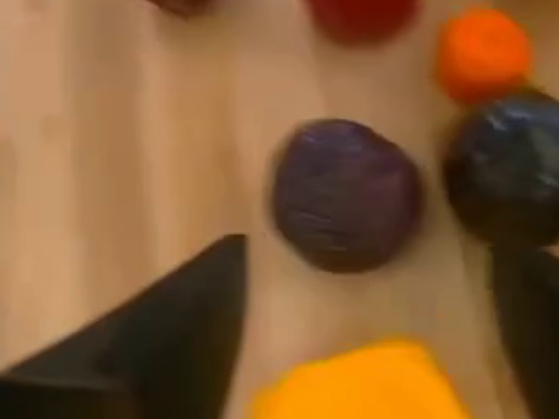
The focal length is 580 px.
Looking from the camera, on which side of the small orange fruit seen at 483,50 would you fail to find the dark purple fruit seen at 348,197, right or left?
right
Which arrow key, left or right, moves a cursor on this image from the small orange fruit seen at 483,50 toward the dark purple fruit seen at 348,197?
left
